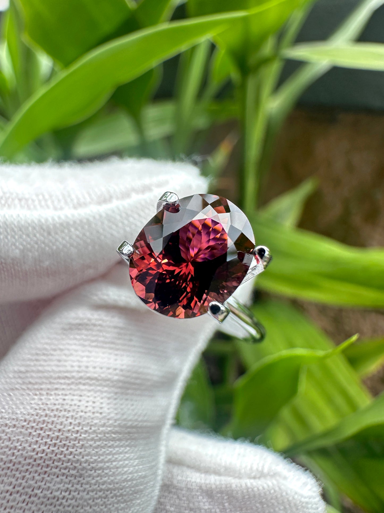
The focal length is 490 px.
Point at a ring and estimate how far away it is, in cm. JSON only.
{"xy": [195, 260], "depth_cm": 5.0}
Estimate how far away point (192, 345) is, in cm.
5.7
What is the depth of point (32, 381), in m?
0.048
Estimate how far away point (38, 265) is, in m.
0.050
